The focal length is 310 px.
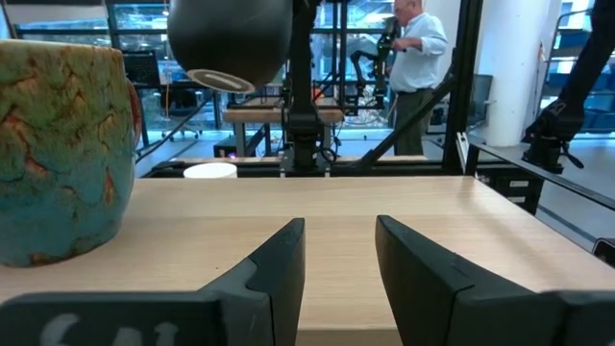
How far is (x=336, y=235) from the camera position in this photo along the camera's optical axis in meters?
0.209

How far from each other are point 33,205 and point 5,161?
0.078 feet

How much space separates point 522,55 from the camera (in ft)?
12.680

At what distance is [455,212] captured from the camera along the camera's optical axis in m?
0.243

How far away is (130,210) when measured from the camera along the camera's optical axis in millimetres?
245

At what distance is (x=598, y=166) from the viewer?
2968 millimetres

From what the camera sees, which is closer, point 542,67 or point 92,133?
point 92,133

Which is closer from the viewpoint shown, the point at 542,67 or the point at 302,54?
the point at 302,54

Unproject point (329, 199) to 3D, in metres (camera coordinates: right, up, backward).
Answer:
(0.016, -0.020, -0.270)

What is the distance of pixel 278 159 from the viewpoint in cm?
86.2

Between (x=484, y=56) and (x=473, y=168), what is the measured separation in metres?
4.573

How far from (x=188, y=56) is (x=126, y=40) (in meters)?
4.660

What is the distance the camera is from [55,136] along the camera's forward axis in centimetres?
14.8

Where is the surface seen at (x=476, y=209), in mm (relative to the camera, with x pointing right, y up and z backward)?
(133, -26, -248)

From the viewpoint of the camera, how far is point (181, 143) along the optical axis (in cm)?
372.9

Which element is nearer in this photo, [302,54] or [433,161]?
[302,54]

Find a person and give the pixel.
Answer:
[418, 58]

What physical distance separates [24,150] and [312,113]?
0.598 m
